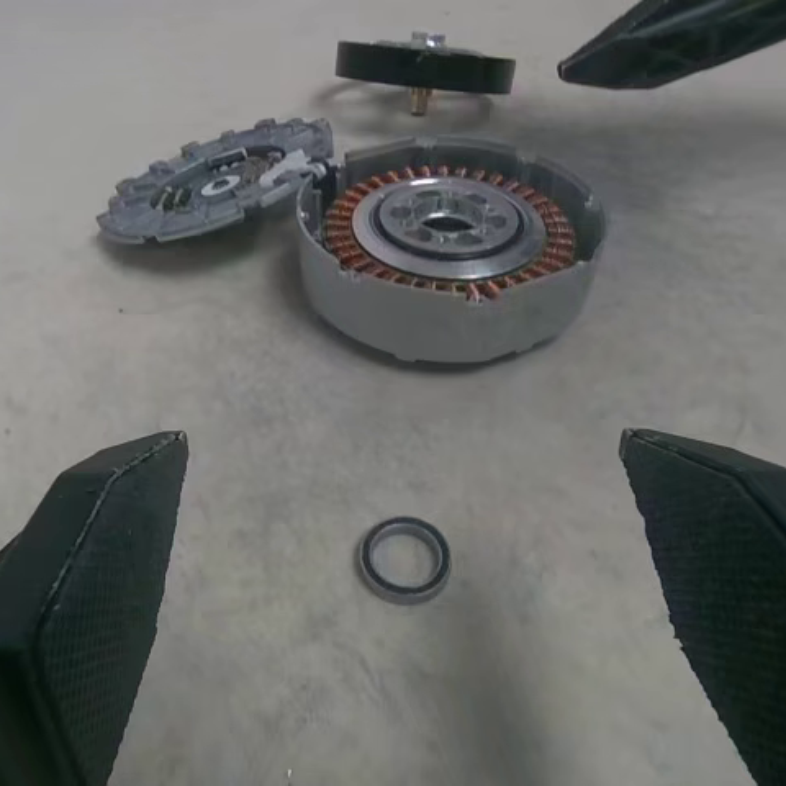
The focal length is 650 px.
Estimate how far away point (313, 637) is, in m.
0.13
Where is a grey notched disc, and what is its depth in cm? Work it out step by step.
Location: (198, 192)
Endpoints: (99, 221), (330, 144)
Size in the image = sqrt((330 - 99)^2 + (221 - 144)^2) = 243 px
Real size: about 8.5 cm
Depth = focal length * real size / size in the image = 650 * 8.5 / 243 = 22.7 cm
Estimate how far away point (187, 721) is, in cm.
12.0
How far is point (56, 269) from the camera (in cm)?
22.6
